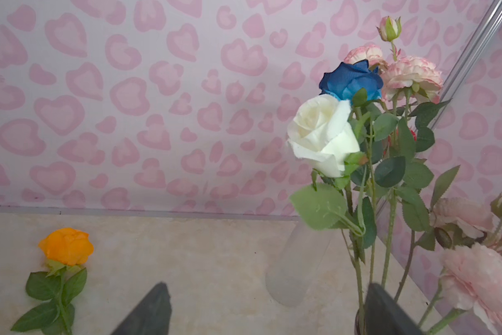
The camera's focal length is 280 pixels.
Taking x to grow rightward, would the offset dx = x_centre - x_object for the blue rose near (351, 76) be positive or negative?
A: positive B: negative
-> B
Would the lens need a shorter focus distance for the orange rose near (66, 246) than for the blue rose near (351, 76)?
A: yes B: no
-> B
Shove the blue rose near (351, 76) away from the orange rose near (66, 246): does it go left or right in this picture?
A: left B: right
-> B
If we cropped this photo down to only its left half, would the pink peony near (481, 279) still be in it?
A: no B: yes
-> A
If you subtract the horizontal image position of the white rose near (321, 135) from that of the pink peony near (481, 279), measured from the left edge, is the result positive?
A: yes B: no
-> A
